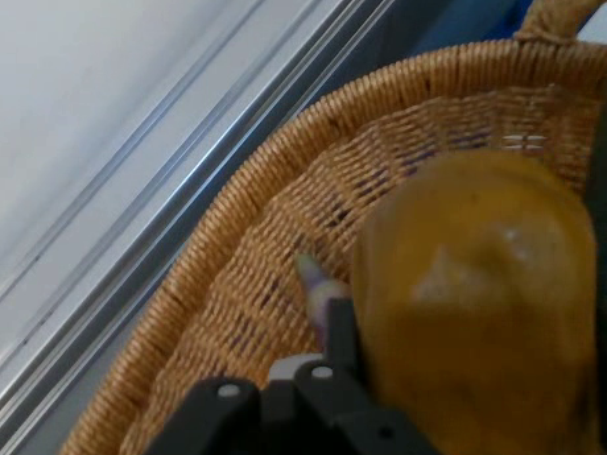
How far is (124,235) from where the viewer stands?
45.2 cm

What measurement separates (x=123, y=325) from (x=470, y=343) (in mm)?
343

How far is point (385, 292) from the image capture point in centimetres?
15.2

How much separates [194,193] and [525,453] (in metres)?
0.335

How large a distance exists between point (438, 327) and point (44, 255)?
1.177 ft

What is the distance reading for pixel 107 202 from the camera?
465 mm

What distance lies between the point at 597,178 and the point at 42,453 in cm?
34.7

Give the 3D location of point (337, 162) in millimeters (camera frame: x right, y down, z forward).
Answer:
(14, -28, 341)

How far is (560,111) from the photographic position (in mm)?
320

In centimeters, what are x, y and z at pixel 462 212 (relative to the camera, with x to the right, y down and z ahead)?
(3.0, -0.3, 15.1)

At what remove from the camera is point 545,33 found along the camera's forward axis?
29.6 centimetres

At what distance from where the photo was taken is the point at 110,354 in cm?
47.8

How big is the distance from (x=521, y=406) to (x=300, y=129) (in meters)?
0.200

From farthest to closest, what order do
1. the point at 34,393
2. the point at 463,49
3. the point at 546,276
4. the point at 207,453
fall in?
the point at 34,393 → the point at 463,49 → the point at 546,276 → the point at 207,453

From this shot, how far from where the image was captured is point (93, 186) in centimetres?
47.2

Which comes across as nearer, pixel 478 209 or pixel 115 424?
pixel 478 209

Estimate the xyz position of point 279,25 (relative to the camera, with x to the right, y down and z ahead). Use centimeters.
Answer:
(-1.5, -12.3, 48.1)

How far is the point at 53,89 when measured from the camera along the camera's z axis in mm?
451

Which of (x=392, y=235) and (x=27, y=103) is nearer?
(x=392, y=235)

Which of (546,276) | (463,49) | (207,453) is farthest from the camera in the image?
(463,49)

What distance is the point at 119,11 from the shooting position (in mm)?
458

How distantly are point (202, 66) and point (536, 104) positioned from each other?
232mm

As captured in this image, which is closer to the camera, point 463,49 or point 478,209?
point 478,209
